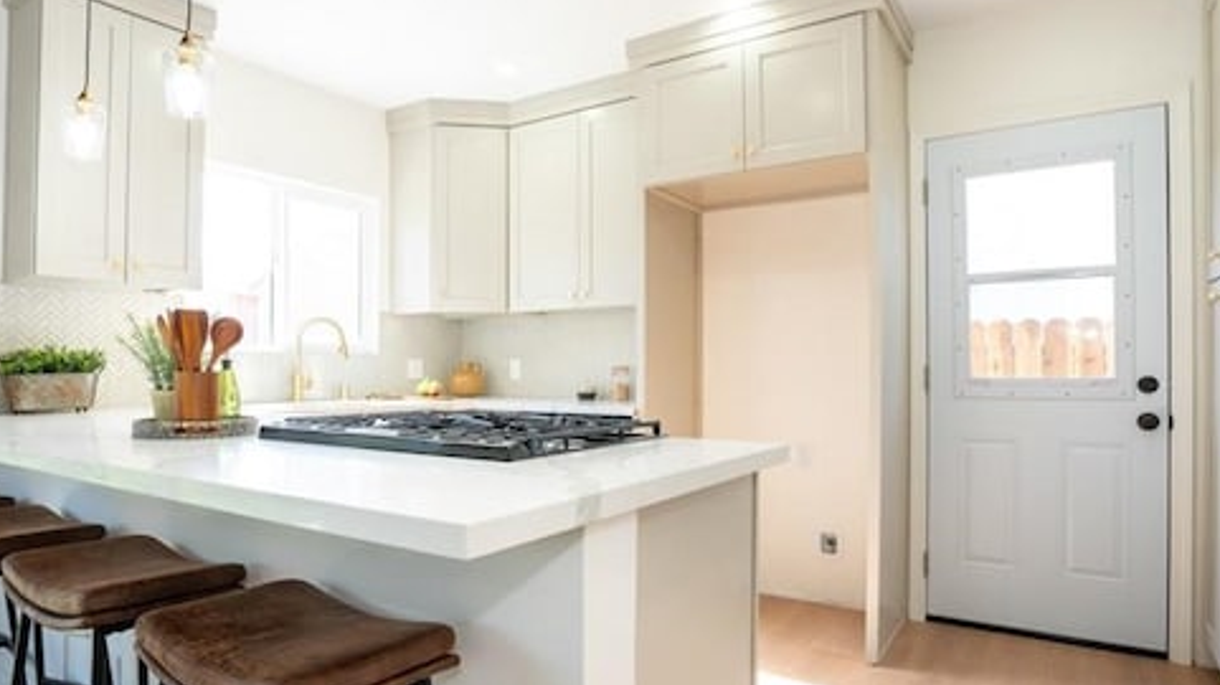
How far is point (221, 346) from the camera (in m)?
1.835
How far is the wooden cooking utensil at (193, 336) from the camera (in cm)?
182.6
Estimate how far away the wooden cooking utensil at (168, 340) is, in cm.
183.1
